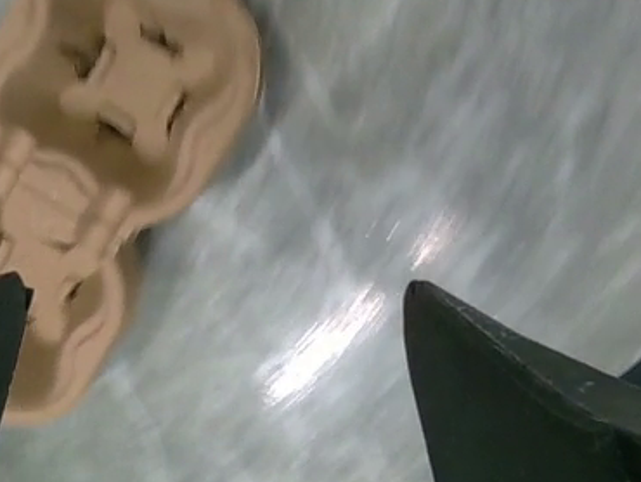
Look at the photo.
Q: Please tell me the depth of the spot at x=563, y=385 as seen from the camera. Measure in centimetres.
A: 9.4 centimetres
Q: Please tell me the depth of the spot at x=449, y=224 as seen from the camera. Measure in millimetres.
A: 340 millimetres
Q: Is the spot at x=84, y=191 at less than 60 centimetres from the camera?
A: yes
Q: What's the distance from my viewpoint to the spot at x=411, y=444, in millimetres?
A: 367 millimetres
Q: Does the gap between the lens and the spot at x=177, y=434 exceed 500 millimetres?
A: no
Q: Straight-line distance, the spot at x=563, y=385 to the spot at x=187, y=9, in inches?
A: 8.9 inches
